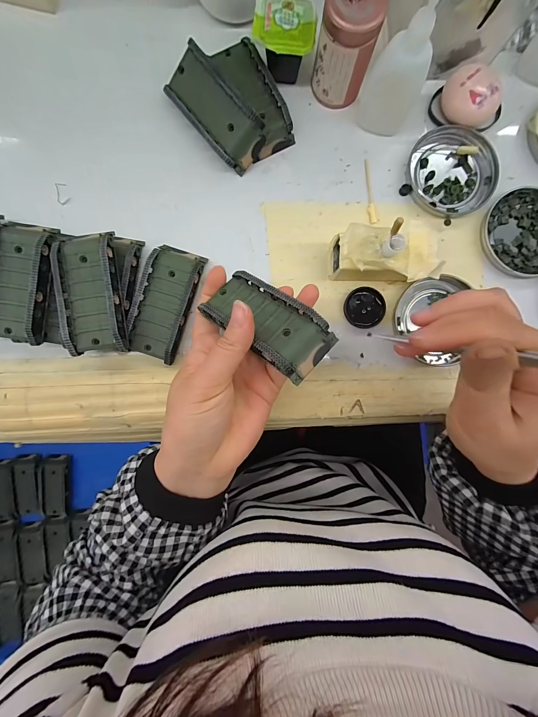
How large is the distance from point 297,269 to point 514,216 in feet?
0.678

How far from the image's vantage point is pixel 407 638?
158 mm

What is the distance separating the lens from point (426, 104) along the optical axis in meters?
0.271

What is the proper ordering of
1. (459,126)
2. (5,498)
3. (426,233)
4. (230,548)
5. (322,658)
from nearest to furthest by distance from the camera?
(322,658) < (230,548) < (426,233) < (459,126) < (5,498)

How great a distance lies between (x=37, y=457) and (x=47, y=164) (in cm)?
44.5

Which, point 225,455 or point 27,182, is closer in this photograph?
point 225,455

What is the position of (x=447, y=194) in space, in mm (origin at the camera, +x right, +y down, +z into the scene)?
(163, -149, 270)

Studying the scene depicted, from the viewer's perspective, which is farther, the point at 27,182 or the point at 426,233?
the point at 27,182

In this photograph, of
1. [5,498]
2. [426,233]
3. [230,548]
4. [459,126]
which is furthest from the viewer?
[5,498]

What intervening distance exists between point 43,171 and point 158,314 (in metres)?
0.177

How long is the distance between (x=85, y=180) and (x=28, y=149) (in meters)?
0.065

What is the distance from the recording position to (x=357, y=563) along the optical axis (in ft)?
0.611

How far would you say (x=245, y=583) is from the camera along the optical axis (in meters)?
0.174

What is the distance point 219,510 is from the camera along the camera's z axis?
230 millimetres

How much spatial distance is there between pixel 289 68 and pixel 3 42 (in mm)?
263

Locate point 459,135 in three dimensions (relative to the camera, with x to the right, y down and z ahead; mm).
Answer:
(174, -203, 269)

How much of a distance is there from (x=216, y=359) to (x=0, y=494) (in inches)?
21.66

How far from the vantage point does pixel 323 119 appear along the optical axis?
0.269 metres

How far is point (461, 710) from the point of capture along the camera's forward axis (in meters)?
0.132

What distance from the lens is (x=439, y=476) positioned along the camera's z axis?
8.89 inches

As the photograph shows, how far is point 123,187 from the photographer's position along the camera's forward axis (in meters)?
0.272

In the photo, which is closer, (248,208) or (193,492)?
(193,492)

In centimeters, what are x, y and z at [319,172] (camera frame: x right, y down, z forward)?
(4.6, -17.0, 26.9)
